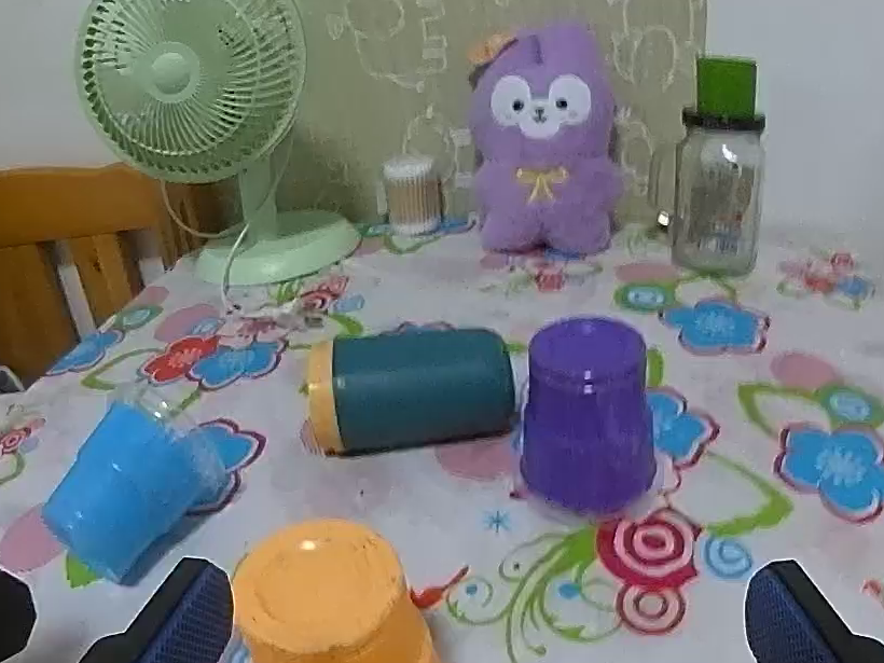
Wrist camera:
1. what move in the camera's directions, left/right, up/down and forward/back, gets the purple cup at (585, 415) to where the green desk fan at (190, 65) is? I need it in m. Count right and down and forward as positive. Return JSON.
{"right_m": -0.277, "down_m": -0.265, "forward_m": 0.161}
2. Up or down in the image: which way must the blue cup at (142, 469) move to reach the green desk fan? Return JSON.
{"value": "up"}
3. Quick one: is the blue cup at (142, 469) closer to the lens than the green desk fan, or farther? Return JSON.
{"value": "closer"}
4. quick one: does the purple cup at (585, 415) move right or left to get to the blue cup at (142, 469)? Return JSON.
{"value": "left"}
